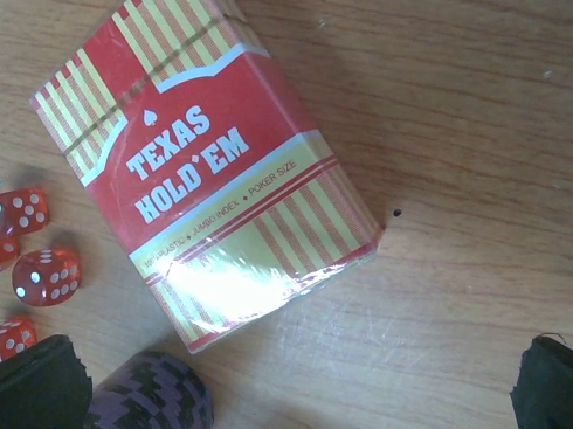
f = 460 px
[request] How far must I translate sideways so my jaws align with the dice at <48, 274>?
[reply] Estimate: 85 millimeters left.
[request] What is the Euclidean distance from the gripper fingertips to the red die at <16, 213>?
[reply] 116 millimeters away.
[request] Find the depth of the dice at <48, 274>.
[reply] The depth is 154 millimeters.
